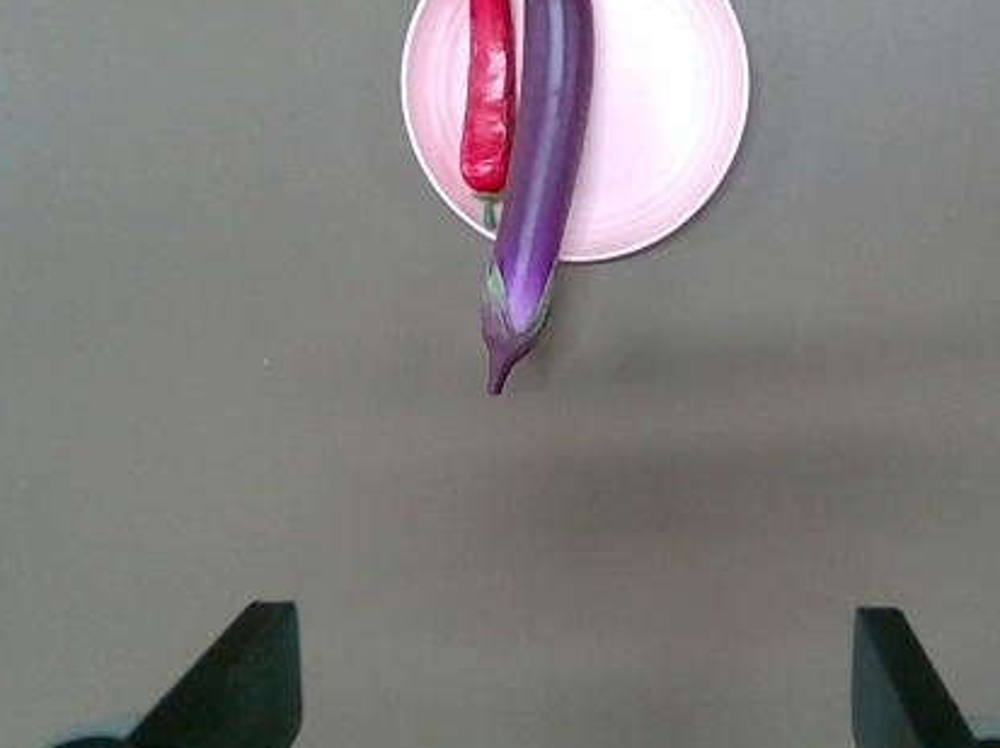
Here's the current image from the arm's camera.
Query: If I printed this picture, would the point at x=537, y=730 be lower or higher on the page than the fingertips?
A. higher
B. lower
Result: B.
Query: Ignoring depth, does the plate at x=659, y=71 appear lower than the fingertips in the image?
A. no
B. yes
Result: A.
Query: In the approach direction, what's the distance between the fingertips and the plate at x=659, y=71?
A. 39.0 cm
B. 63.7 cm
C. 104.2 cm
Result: A.
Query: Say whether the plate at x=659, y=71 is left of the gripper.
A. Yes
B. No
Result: B.
